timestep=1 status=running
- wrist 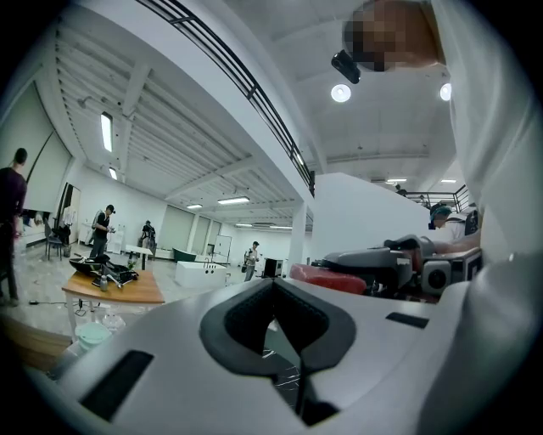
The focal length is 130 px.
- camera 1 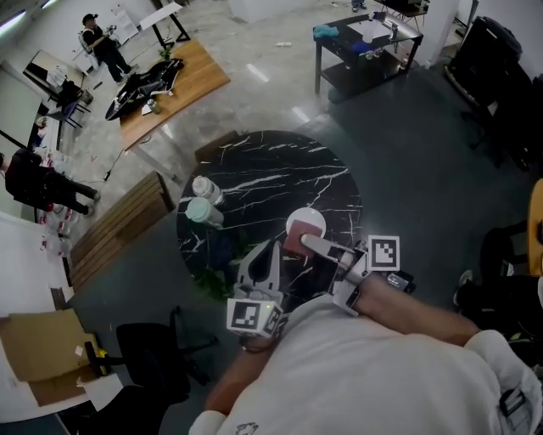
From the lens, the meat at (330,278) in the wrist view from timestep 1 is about 10 centimeters away.
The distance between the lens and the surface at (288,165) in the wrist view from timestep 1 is 219 centimeters.
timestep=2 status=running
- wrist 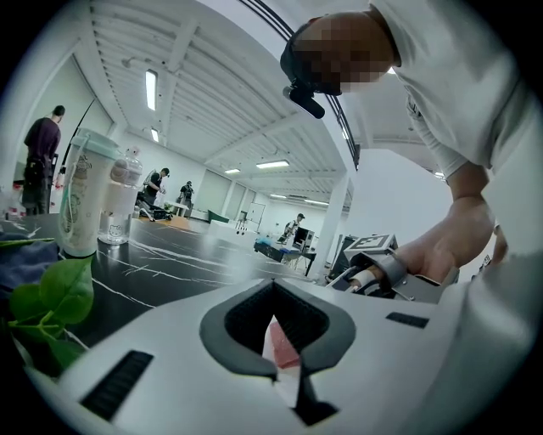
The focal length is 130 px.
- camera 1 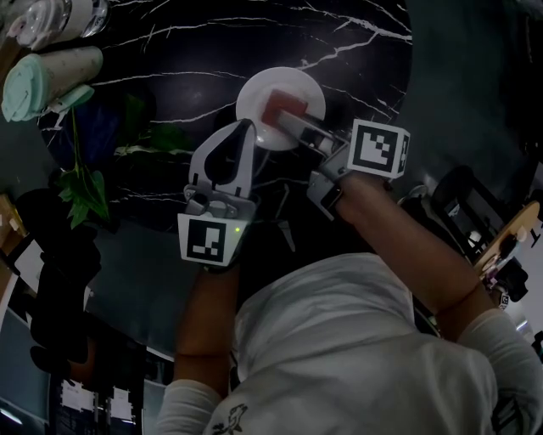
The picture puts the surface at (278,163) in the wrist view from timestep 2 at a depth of 316 centimeters.
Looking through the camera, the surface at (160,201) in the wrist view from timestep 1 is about 454 centimeters away.
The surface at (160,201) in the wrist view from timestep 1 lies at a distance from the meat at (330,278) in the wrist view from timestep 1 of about 666 centimeters.
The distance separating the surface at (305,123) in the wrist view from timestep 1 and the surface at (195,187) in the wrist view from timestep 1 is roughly 377 centimeters.
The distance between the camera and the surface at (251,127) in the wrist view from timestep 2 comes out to 239 centimeters.
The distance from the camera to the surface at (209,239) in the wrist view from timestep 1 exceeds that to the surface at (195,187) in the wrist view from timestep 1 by 263 centimeters.
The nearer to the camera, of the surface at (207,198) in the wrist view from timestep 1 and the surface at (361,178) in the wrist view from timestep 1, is the surface at (207,198) in the wrist view from timestep 1.
